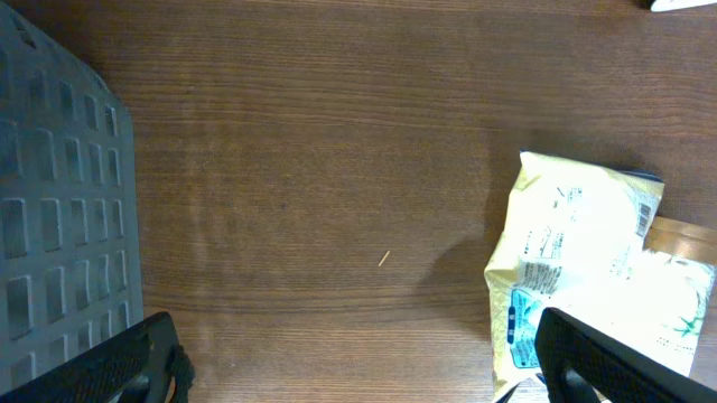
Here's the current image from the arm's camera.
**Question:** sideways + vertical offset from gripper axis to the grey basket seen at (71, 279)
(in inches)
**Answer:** 6.9 in left; 2.6 in down

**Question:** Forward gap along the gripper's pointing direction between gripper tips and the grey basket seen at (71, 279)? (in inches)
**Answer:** 4.1 in

